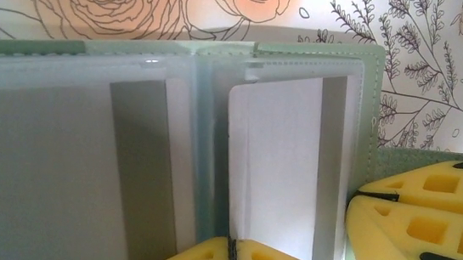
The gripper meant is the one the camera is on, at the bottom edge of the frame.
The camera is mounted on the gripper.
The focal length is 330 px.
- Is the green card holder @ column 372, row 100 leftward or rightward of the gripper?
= right
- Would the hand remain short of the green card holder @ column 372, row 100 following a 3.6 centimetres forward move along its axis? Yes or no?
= yes
